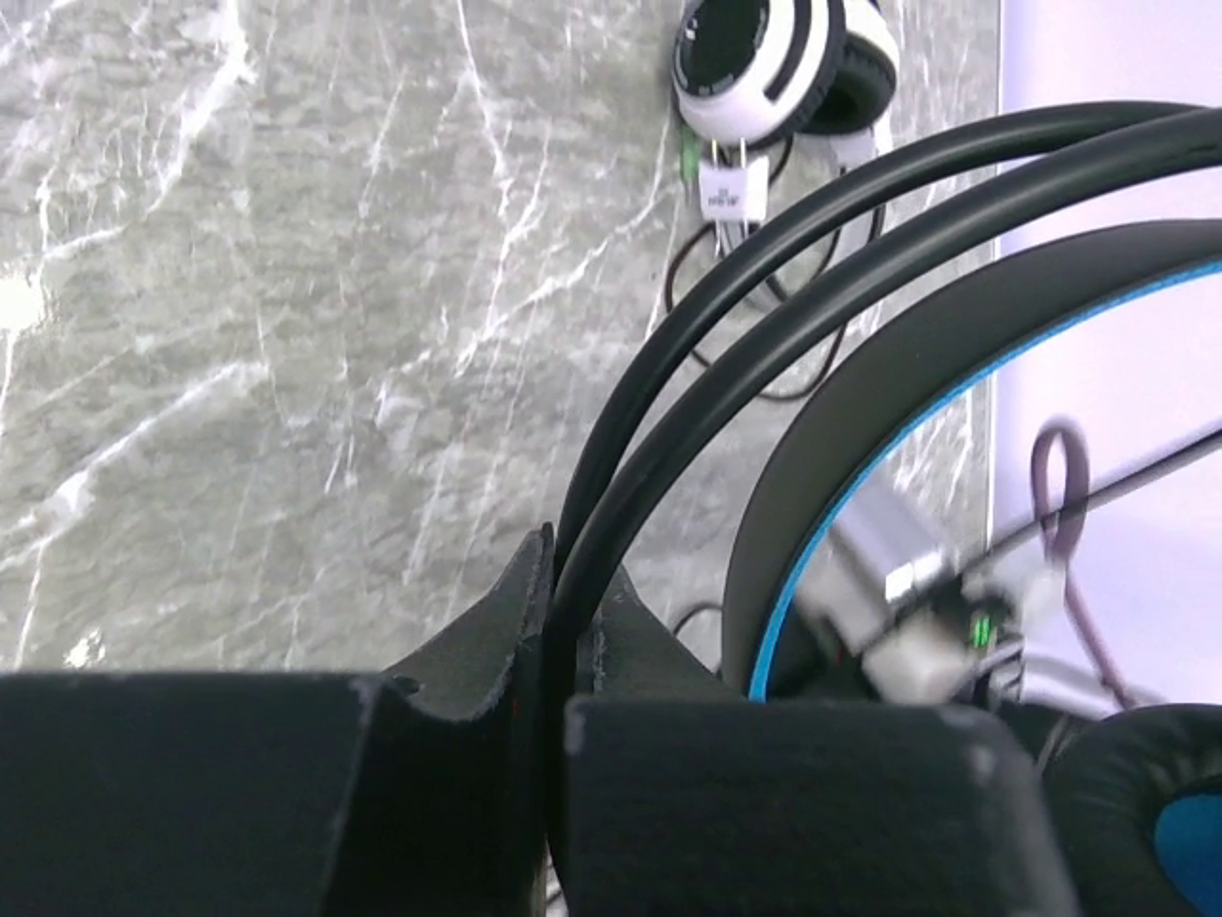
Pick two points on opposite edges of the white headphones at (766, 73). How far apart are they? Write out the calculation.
True size ≈ 13.0 cm
Edges: (673, 73), (896, 73)
Size in the image = 896 - 673 = 223 px
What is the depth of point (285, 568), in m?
0.351
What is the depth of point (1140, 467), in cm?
67.4
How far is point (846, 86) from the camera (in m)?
0.427
